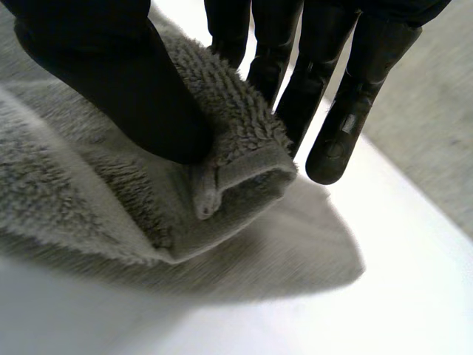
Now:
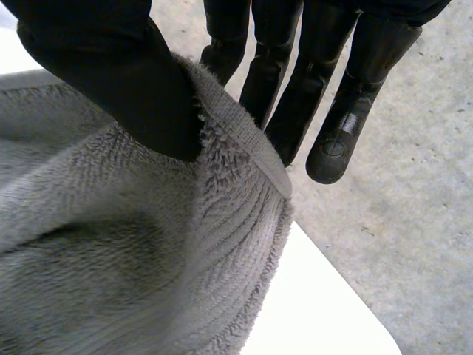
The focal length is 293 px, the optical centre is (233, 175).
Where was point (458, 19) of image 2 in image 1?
out of view
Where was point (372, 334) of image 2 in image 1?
[467, 250]
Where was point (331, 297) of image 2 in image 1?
[422, 213]
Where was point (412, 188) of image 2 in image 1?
out of view
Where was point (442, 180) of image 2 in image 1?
out of view
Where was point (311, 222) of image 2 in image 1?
[390, 143]
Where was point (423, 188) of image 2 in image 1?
out of view
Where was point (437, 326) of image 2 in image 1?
out of view
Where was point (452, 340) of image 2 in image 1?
out of view
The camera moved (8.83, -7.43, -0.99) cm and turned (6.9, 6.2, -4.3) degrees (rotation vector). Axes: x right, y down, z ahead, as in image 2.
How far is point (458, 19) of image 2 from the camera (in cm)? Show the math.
In image 1: out of view, so can't triangulate
Estimated depth ≈ 48.3 cm
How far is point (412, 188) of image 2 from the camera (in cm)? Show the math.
In image 1: out of view, so can't triangulate
Estimated depth ≈ 54.8 cm
